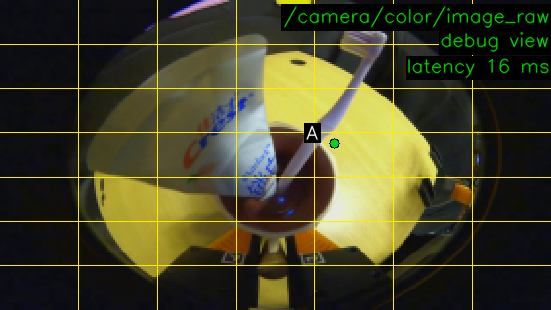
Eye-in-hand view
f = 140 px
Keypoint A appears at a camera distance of 22.9 cm.
